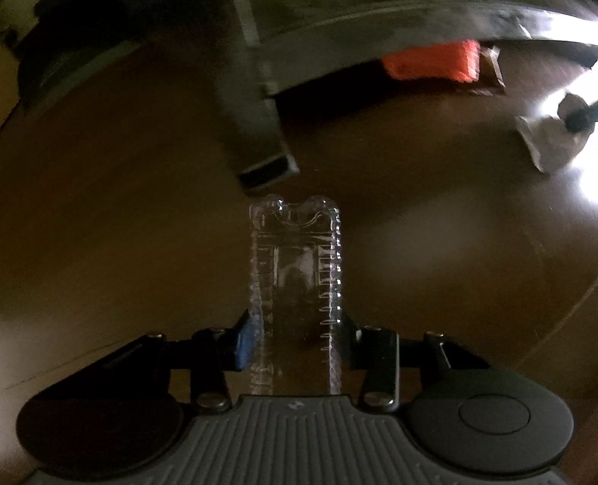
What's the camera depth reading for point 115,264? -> 19.6cm
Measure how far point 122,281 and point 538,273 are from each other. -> 33.9cm
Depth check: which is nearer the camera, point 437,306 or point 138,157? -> point 437,306
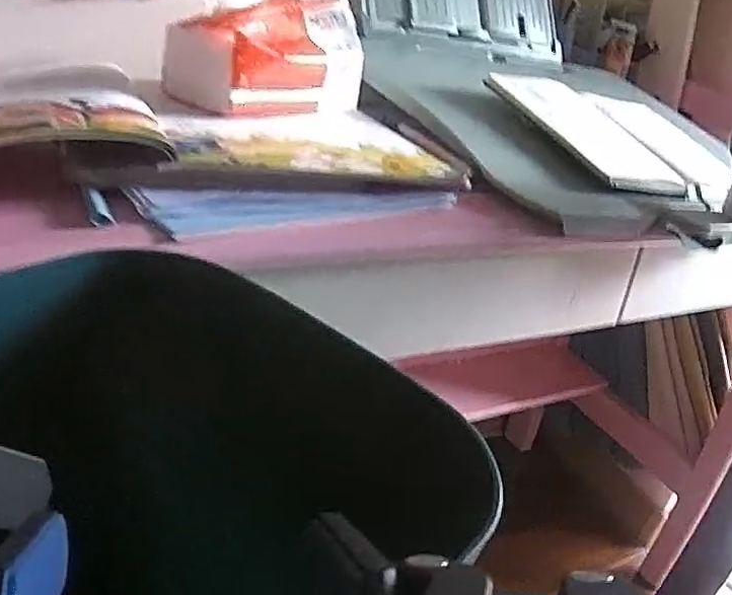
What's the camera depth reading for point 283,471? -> 34.9cm
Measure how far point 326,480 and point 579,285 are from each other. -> 31.1cm
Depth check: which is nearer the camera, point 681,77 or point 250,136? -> point 250,136
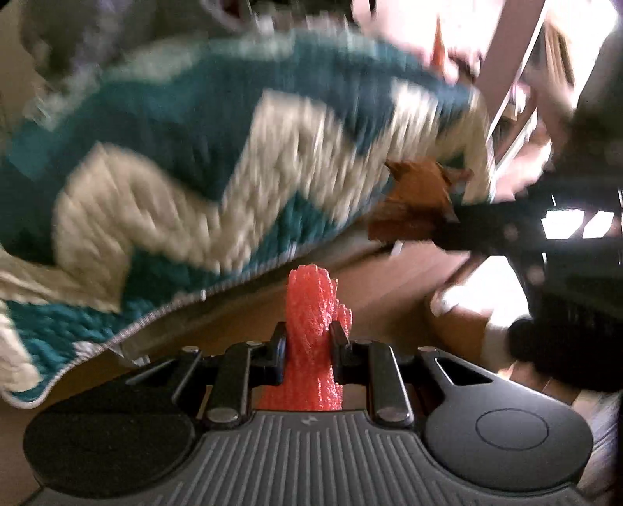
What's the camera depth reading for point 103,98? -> 23.0cm
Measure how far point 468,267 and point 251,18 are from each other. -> 60.8cm
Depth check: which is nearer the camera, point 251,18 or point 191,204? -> point 191,204
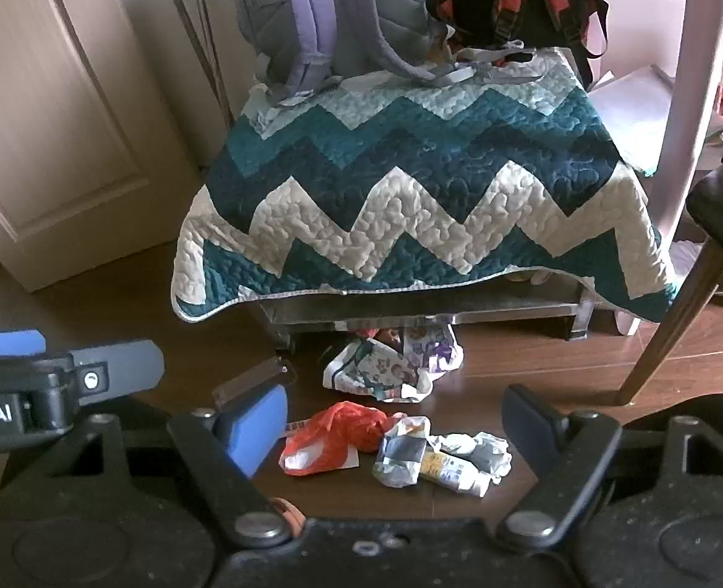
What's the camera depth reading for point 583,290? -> 69.2cm
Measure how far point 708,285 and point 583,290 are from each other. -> 28.1cm
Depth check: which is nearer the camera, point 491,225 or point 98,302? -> point 491,225
